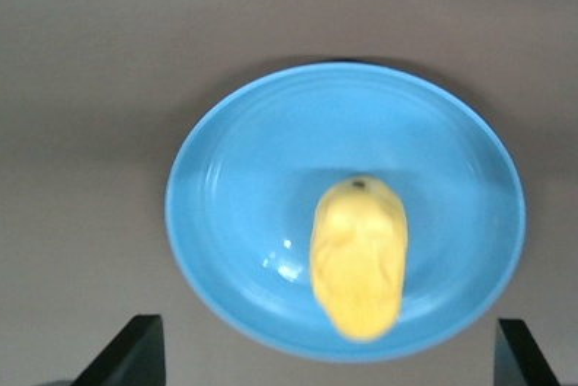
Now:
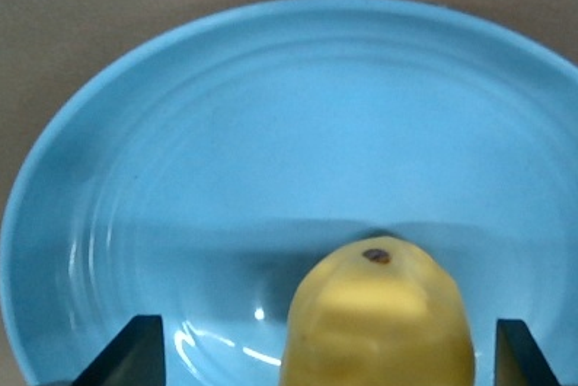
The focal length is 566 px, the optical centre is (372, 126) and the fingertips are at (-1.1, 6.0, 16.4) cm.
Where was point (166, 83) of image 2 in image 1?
[249, 102]
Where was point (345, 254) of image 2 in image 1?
[343, 183]
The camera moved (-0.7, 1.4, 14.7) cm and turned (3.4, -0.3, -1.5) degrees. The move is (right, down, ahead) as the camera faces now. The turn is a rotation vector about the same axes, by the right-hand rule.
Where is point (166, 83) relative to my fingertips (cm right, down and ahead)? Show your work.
Match in image 1: (249, 102)
Lens distortion: small
With the camera's turn undone = (249, 102) rotated by (-3.4, 0.3, 1.5) degrees = (252, 132)
Disparity in x = 252 - 166 = 86 px
Pixels from centre = 252 - 372 = -120 px
Depth = (focal length * move right - pixels from centre * move ahead) / disparity = (566 * (-0.7) - (-120) * 14.7) / 86 = (-396.2 - (-1764)) / 86 = 1367.8 / 86 = 15.9 cm
Right of the camera = (x - centre x) * depth / focal length = (166 - 372) * 15.9 / 566 = -5.8 cm
Down from the camera = (y - centre y) * depth / focal length = (83 - 126) * 15.9 / 566 = -1.2 cm
From the fingertips = (right, down, depth) - fingertips = (-5.8, -1.2, 15.9) - (-1.1, 6.0, 16.4) = (-4.7, -7.2, -0.5) cm
Between the fingers? no
